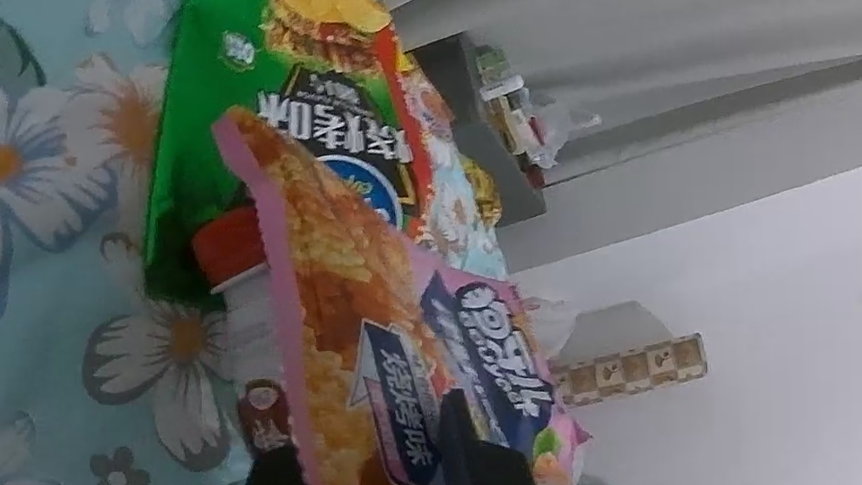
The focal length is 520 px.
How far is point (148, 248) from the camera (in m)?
0.148
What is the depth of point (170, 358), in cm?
14.7
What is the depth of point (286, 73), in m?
0.226
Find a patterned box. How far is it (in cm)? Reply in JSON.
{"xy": [636, 371], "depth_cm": 166.8}
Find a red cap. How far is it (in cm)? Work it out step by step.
Pixel: (234, 244)
Opposite edges: (216, 218), (245, 272)
Size in pixels = √((245 - 216)² + (272 - 218)²) = 61 px
Real size ≈ 1.9 cm
Depth = focal length · real size / size in pixels = 520 · 1.9 / 61 = 16.2 cm
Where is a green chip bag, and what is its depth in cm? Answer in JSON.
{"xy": [289, 70], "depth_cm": 22.9}
